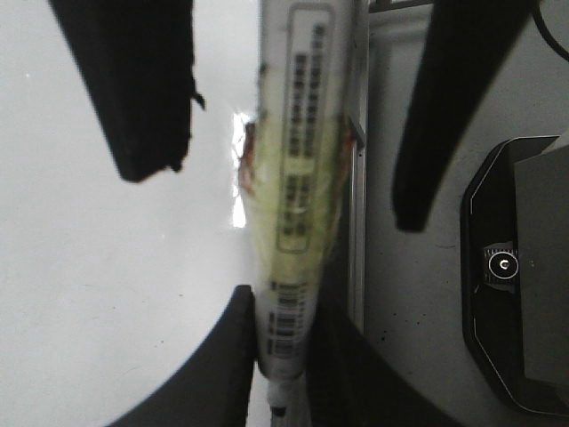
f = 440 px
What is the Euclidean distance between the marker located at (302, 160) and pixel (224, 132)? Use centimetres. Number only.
15.7

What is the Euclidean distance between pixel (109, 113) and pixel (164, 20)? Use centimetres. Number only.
1.7

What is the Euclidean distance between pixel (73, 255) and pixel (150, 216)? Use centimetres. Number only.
3.6

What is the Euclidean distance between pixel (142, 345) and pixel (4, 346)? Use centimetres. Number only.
5.3

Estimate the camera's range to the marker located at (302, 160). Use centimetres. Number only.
7.5

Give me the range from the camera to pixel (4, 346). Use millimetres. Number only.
179

